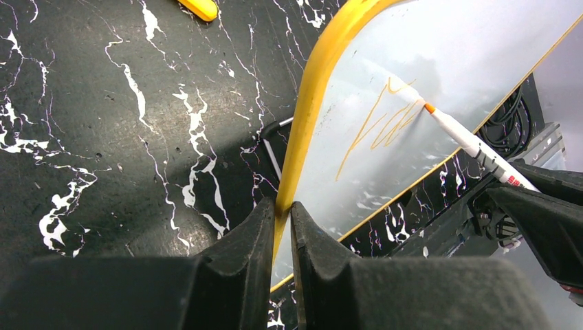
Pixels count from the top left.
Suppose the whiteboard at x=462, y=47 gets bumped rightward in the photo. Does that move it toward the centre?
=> no
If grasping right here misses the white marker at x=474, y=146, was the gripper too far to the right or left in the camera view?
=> left
